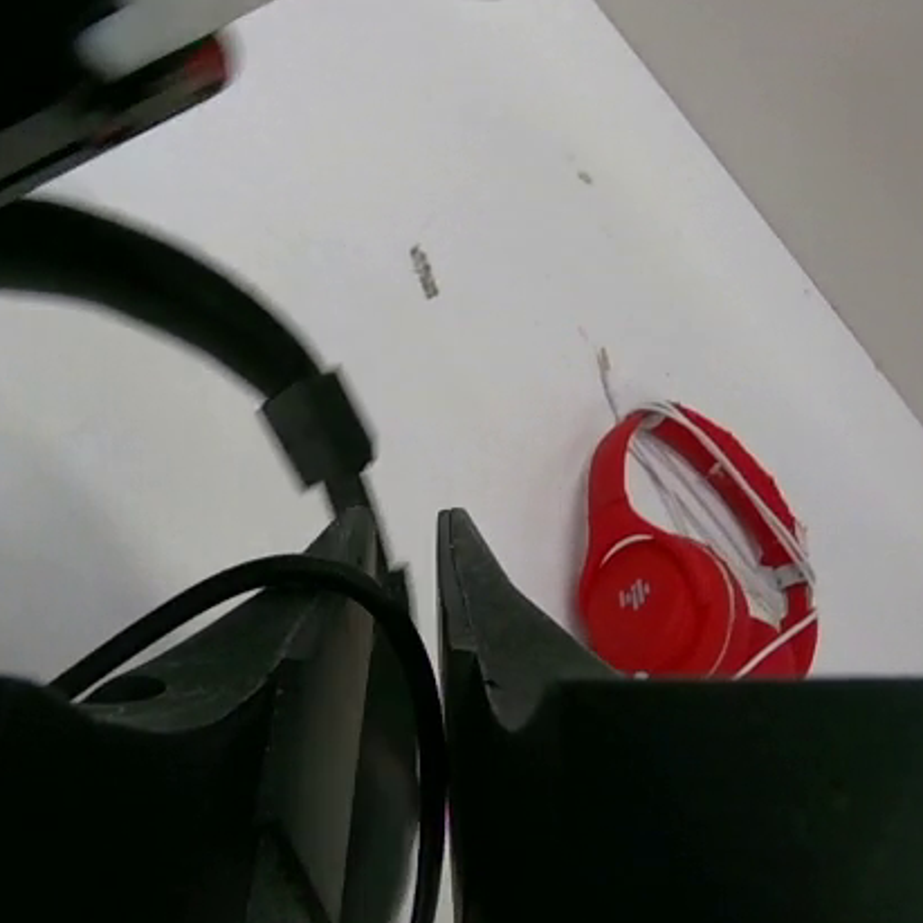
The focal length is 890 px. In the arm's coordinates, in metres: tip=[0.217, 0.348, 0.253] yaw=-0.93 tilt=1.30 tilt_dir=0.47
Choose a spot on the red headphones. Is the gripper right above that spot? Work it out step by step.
Red headphones: pixel (659, 598)
Spot straight below the gripper: (114, 661)
Gap right in the image ~ 0.238 m
Gap up in the image ~ 0.038 m
Image right, in the arm's axes = (cos(yaw), sin(yaw)) = (cos(-0.93), sin(-0.93)) = (0.598, -0.802)
Image up, in the arm's axes = (-sin(yaw), cos(yaw)) = (0.802, 0.598)
Move = gap right * image right + gap up * image up = 0.238 * (0.598, -0.802) + 0.038 * (0.802, 0.598) = (0.173, -0.168) m
New position = tip + move = (0.217, 0.348) + (0.173, -0.168) = (0.390, 0.180) m
Length of the move = sqrt(0.173**2 + (-0.168)**2) = 0.241 m
Lined up (within 0.02 m)? 0.241 >= 0.02, so no
